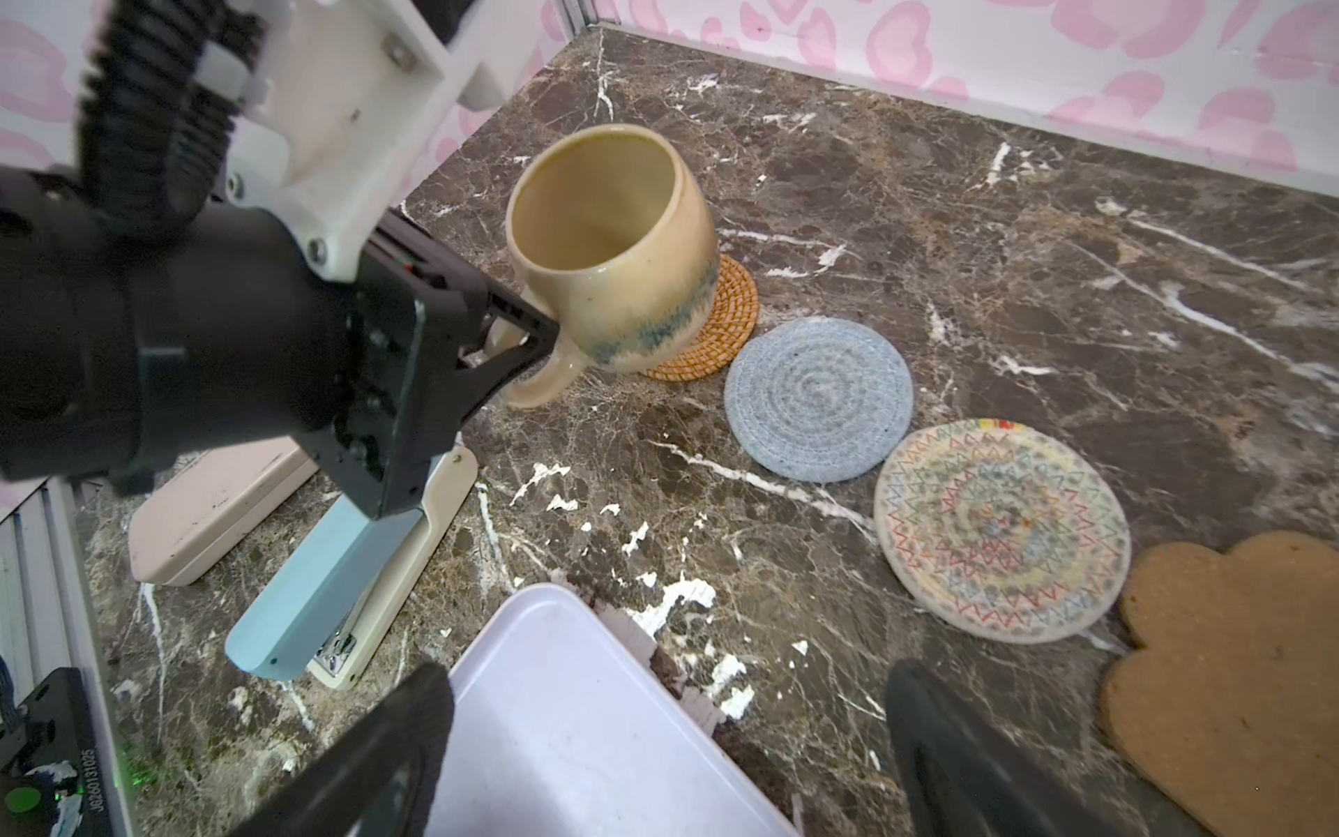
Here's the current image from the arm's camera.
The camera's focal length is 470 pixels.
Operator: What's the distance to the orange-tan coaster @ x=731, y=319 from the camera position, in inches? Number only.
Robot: 12.7
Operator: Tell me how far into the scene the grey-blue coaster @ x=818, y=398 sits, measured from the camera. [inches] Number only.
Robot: 11.1
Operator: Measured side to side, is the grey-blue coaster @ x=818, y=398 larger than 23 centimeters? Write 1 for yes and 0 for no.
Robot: 0
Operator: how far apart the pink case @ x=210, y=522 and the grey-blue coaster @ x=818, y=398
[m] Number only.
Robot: 0.431
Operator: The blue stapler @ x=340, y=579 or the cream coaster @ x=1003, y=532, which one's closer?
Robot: cream coaster
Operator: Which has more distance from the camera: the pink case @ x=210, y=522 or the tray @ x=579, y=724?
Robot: pink case
